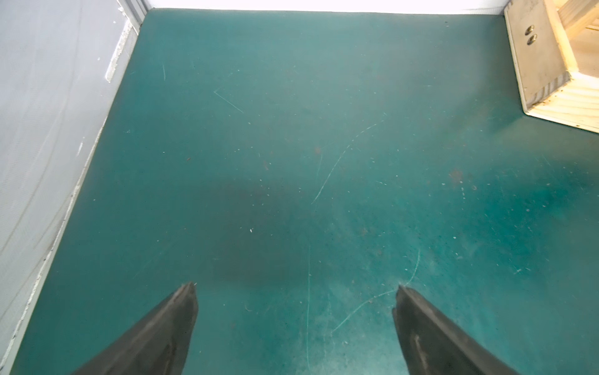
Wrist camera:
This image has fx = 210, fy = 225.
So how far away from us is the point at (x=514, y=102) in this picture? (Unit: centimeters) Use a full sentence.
The camera is separated from the point at (x=514, y=102) by 28.0 cm.
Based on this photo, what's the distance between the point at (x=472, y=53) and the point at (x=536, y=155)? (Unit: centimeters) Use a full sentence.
From the point at (x=472, y=53) to the point at (x=536, y=155) it is 16.8 cm.
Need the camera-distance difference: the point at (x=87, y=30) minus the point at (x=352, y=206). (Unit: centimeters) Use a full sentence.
Relative to the camera, the point at (x=87, y=30) is deeper than the point at (x=352, y=206) by 6.6 cm.
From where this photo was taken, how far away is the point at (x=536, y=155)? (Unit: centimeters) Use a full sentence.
The estimated depth of the point at (x=536, y=155) from the camera is 24.8 cm.
